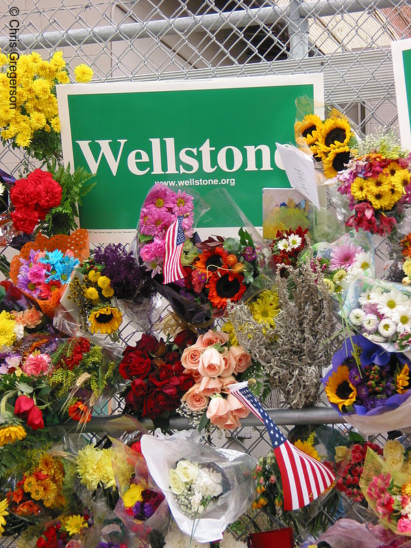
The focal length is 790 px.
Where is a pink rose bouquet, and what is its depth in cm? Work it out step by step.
Pixel: (214, 379)
Edges: (214, 331), (216, 425)
Span in pixels = sqrt((216 - 214)**2 + (425 - 331)**2) = 94 px
Physical span ~ 21.2 cm
Distance from the camera = focal length * physical span / span in pixels = 790 * 21.2 / 94 = 178.2 cm
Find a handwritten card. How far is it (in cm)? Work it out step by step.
Pixel: (300, 171)
Edges: (278, 142), (319, 208)
Span in pixels = sqrt((319 - 278)**2 + (208 - 142)**2) = 78 px
Physical span ~ 18.3 cm
Distance from the camera = focal length * physical span / span in pixels = 790 * 18.3 / 78 = 185.3 cm
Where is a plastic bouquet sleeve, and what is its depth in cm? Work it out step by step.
Pixel: (203, 457)
Edges: (145, 435), (238, 516)
Span in pixels = sqrt((238 - 145)**2 + (516 - 435)**2) = 123 px
Physical span ~ 27.2 cm
Distance from the camera = focal length * physical span / span in pixels = 790 * 27.2 / 123 = 174.7 cm
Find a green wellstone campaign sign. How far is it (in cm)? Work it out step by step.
Pixel: (179, 140)
Edges: (64, 157), (320, 114)
Span in pixels = sqrt((320 - 64)**2 + (157 - 114)**2) = 260 px
Physical span ~ 66.6 cm
Distance from the camera = focal length * physical span / span in pixels = 790 * 66.6 / 260 = 202.4 cm
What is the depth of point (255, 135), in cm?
201.1
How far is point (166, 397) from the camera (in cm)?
179.5
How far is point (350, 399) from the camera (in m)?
1.602
